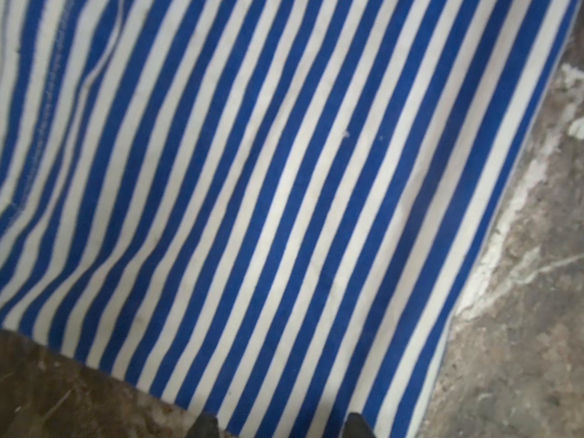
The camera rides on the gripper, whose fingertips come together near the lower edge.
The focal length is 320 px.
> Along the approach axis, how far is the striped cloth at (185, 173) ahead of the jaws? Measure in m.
Roughly 0.053 meters.
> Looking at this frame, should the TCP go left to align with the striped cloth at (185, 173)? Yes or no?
Yes.
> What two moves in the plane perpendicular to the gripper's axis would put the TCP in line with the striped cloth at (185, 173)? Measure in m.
0.035 meters left, 0.059 meters up.
